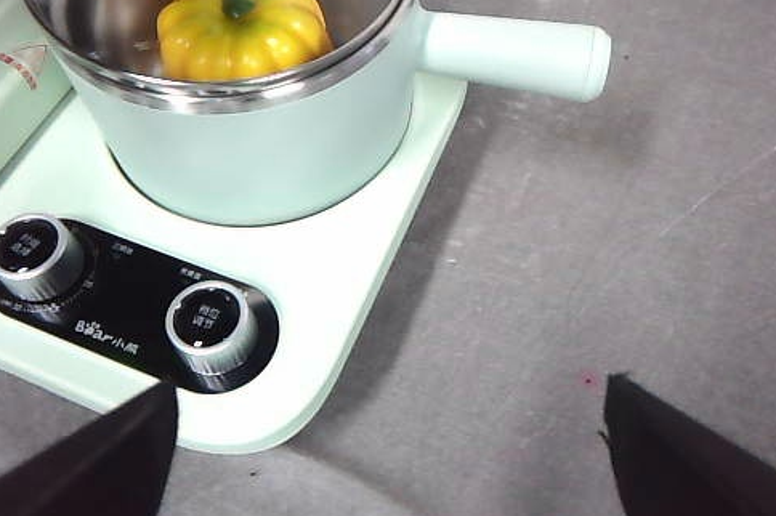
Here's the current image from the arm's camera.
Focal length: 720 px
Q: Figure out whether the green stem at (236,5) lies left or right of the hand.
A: left
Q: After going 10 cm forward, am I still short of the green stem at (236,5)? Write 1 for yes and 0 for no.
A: 1
